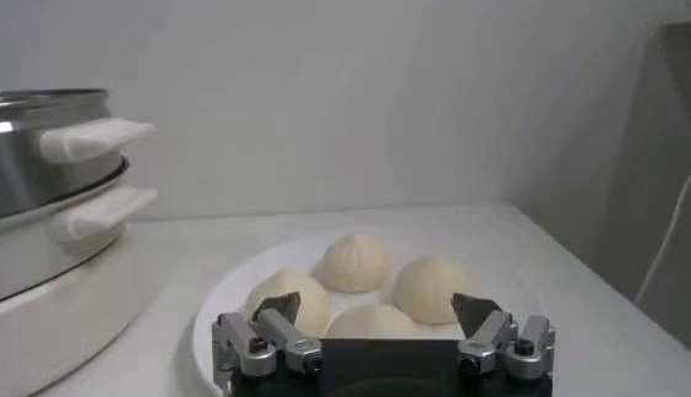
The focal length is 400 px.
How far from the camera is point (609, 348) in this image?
1.206 ft

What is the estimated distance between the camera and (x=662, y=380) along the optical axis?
32.8 cm

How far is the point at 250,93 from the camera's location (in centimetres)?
59.1

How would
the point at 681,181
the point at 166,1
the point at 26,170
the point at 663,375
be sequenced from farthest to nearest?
1. the point at 681,181
2. the point at 166,1
3. the point at 663,375
4. the point at 26,170

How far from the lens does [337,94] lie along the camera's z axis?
59.1 centimetres

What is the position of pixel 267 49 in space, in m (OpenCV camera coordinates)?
(-0.109, -0.209, 0.571)

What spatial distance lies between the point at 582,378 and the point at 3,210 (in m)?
0.46

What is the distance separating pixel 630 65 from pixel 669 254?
1.167ft

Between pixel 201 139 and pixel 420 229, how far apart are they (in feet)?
1.18

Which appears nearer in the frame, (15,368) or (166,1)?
(15,368)

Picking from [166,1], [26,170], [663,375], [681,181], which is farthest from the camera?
[681,181]

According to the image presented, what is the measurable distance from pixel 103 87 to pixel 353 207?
1.330 feet

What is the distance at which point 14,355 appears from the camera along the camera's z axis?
0.29 m

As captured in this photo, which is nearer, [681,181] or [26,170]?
[26,170]

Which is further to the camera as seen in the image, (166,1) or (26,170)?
(166,1)

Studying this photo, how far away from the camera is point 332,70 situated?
0.58m

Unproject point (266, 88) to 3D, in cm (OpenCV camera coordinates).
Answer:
(-11.5, -15.9, 58.9)

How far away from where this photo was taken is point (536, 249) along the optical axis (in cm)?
55.6

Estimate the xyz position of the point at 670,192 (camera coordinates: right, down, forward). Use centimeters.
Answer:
(54.7, -0.9, 65.1)

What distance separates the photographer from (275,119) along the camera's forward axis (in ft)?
1.98

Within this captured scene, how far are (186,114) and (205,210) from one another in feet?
0.49

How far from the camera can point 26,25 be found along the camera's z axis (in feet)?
1.83

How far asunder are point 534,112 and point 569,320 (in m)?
0.33
